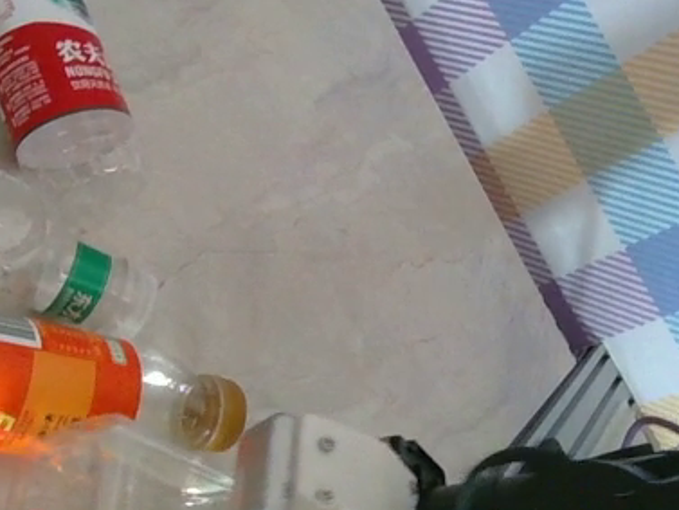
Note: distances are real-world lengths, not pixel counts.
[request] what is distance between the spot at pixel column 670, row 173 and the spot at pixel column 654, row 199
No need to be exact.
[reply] 31 mm.
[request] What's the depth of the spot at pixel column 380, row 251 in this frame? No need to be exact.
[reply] 590 mm.
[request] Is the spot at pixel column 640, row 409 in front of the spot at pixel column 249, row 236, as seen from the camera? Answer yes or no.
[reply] No.
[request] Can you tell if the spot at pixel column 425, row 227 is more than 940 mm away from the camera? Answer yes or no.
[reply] No.
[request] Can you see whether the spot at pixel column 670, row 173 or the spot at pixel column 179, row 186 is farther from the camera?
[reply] The spot at pixel column 670, row 173.
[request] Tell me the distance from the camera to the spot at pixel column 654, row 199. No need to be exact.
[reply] 754 mm.
